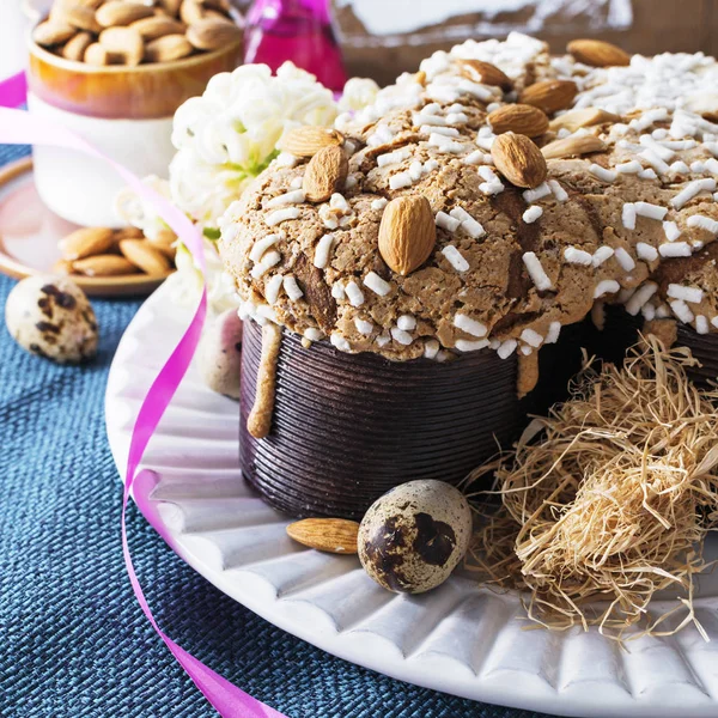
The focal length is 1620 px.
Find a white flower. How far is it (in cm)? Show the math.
Location: (238, 133)
Edges: (172, 196), (306, 72)
Size in pixels = √((306 - 172)² + (196 - 72)²) = 183 px
Real size ≈ 5.9 cm
Depth = focal length · real size / size in pixels = 1620 · 5.9 / 183 = 52.2 cm
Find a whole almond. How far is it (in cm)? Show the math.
Location: (407, 233)
Edges: (401, 274), (413, 195)
Size in pixels = √((413 - 401)² + (274 - 195)²) = 80 px
Real size ≈ 2.1 cm
Depth = focal length · real size / size in pixels = 1620 · 2.1 / 80 = 42.5 cm
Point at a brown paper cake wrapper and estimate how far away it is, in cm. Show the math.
Location: (372, 424)
Edges: (241, 438), (545, 400)
Size in pixels = √((545 - 241)² + (438 - 400)²) = 306 px
Real size ≈ 8.6 cm
Depth = focal length · real size / size in pixels = 1620 · 8.6 / 306 = 45.5 cm
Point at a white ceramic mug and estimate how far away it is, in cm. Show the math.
Location: (110, 125)
Edges: (36, 184), (239, 43)
Size in pixels = √((239 - 36)² + (184 - 43)²) = 247 px
Real size ≈ 9.2 cm
Depth = focal length · real size / size in pixels = 1620 · 9.2 / 247 = 60.3 cm
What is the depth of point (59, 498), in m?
0.493
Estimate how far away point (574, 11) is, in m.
0.747
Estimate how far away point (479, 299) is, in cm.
43.5
